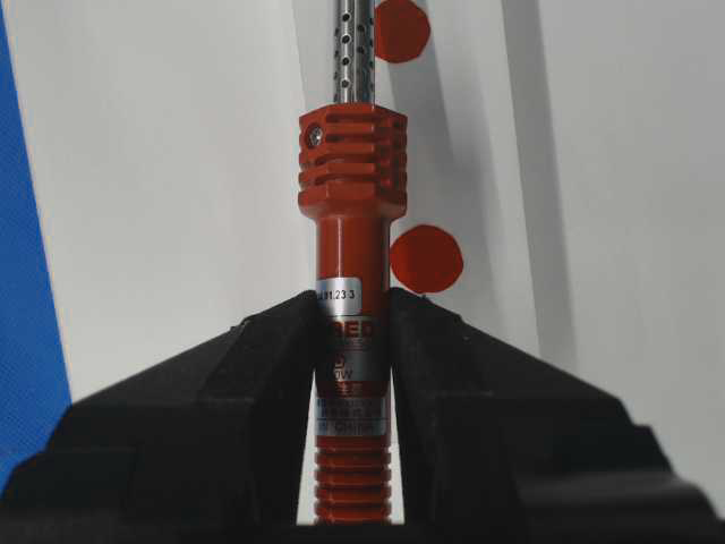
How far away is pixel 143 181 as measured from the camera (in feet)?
0.717

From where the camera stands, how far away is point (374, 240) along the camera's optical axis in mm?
157

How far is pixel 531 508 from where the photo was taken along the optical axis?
6.8 cm

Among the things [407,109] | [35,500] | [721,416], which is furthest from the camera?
[721,416]

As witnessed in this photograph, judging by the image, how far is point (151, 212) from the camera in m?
0.219

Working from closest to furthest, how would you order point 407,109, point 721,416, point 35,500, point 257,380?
point 35,500, point 257,380, point 407,109, point 721,416

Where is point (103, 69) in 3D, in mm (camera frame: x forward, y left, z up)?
(217, 75, 63)

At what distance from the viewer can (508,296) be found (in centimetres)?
19.9

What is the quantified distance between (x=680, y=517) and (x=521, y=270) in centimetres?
13.5

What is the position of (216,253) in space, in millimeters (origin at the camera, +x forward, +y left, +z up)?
(219, 42, 9)

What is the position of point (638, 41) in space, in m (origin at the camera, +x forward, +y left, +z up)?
(0.212, -0.081, 0.070)

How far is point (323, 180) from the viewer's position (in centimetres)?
15.6

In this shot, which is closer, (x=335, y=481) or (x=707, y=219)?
(x=335, y=481)

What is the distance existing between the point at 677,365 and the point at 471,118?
0.096m

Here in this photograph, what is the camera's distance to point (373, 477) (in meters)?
0.151

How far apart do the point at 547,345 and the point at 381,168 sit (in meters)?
0.090

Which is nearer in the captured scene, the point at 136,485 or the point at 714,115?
the point at 136,485

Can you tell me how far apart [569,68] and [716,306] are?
0.269 feet

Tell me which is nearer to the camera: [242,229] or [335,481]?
[335,481]

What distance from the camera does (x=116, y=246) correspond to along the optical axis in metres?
0.220

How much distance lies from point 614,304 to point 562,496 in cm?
15.8

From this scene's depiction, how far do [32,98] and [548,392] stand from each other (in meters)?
0.190

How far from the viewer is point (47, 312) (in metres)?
0.230
